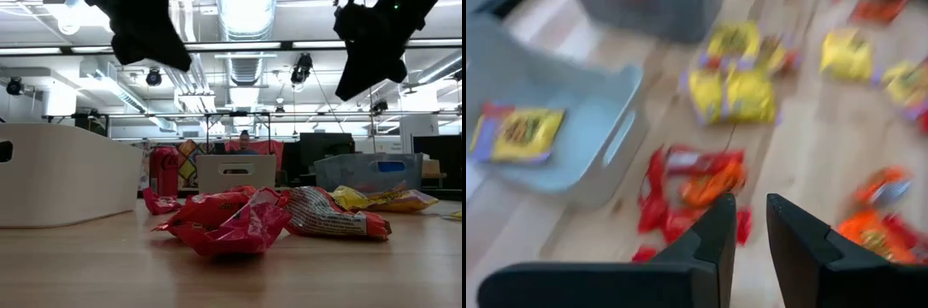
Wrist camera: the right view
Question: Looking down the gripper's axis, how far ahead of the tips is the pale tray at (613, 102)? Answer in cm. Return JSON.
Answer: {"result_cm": 23.2}

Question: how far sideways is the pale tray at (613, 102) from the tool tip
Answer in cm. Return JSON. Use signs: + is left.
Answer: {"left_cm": 14.5}

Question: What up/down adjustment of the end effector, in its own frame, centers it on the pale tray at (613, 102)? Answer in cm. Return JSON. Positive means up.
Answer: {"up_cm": 0.4}

